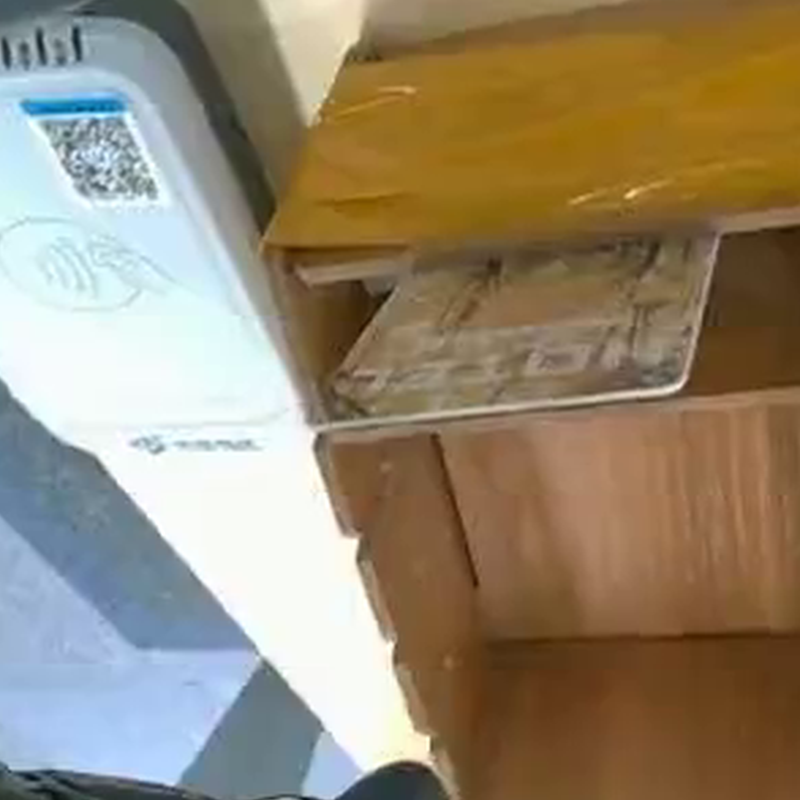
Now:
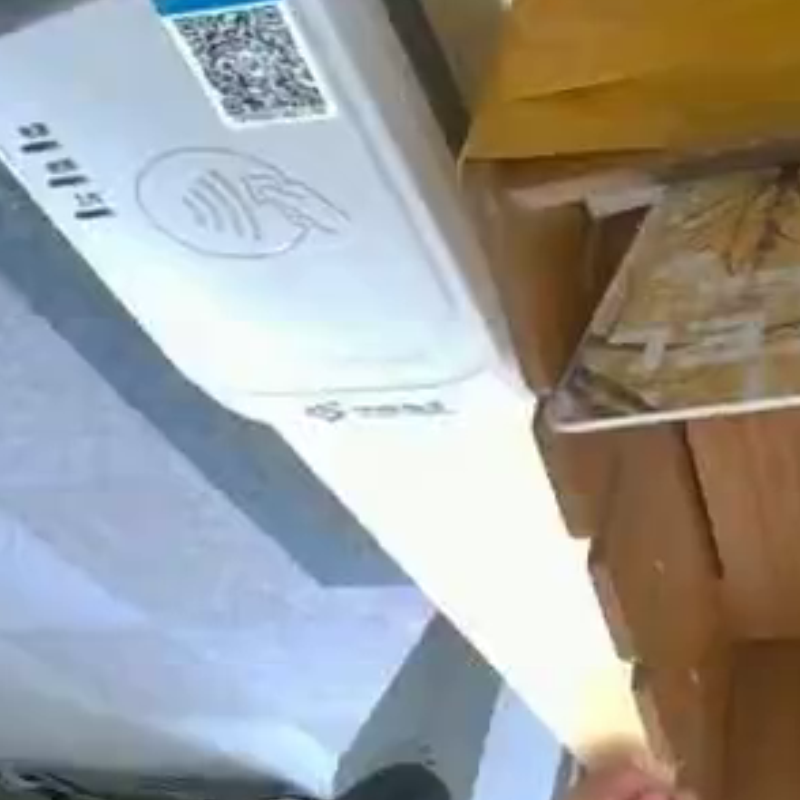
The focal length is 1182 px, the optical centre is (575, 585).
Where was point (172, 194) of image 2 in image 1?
[26, 254]
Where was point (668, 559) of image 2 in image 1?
[429, 565]
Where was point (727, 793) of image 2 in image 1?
[477, 760]
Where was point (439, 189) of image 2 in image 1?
[250, 266]
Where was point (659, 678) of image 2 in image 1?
[417, 660]
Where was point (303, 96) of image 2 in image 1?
[140, 185]
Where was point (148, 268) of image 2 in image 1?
[2, 313]
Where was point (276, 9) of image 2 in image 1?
[122, 119]
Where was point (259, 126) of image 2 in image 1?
[103, 206]
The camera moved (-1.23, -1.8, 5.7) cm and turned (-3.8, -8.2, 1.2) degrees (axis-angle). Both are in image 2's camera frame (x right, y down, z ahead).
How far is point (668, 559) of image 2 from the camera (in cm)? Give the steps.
In image 1: (429, 565)
Lens distortion: small
Corrected for the turn = (429, 565) rotated by (3.8, 8.2, -1.2) degrees = (598, 488)
Parallax in y = 488 - 559 = -71 px
Pixels from centre = 488 - 585 = -97 px
Depth = (focal length * move down - pixels from centre * move ahead) / parallax = (1182 * (-1.8) - (-97) * 5.7) / (-71) = (-2127.6 - (-552.9)) / (-71) = -1574.7 / (-71) = 22.2 cm
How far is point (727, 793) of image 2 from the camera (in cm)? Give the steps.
In image 1: (477, 760)
Lens distortion: small
Corrected for the turn = (477, 760) rotated by (3.8, 8.2, -1.2) degrees = (649, 680)
Parallax in y = 680 - 793 = -113 px
Pixels from centre = 680 - 585 = 95 px
Depth = (focal length * move down - pixels from centre * move ahead) / parallax = (1182 * (-1.8) - 95 * 5.7) / (-113) = (-2127.6 - 541.5) / (-113) = -2669.1 / (-113) = 23.6 cm
